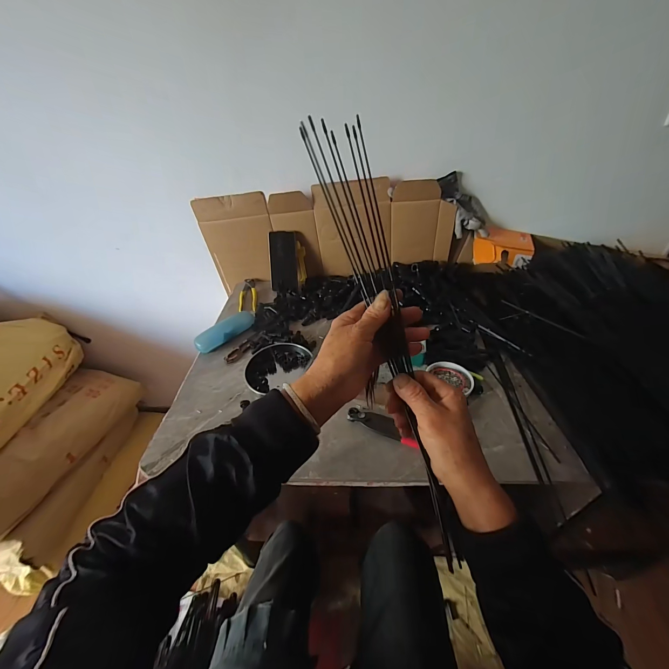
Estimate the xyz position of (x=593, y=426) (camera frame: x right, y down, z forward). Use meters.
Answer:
(0.415, 0.147, 0.486)

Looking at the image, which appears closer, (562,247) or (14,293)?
(562,247)

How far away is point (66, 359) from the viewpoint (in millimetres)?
1076

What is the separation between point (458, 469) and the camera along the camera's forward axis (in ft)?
0.913

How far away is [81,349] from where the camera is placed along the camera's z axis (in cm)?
117.1

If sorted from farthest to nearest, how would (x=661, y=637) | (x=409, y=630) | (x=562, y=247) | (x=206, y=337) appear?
(x=661, y=637) > (x=562, y=247) > (x=206, y=337) > (x=409, y=630)

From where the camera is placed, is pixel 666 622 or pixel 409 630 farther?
pixel 666 622

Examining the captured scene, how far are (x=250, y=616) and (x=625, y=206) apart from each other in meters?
1.315

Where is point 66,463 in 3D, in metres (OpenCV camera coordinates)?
(-0.854, 0.412, 0.966)

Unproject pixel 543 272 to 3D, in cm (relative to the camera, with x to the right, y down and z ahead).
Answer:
(49.6, -14.8, 72.1)

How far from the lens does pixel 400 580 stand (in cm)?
53.4

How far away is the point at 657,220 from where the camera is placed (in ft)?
2.788

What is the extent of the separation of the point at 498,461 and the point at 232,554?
39.73 inches

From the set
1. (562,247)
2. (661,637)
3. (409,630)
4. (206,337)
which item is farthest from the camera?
(661,637)

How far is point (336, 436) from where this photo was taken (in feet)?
1.703

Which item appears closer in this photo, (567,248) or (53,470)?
(567,248)

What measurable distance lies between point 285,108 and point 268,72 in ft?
0.324

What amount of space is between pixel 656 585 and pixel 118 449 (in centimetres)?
193.9

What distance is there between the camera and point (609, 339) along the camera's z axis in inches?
21.55

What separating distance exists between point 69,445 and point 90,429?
0.073m

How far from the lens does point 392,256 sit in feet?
2.959

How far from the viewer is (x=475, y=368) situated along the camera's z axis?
0.621 m

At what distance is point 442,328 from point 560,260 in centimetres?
33.4
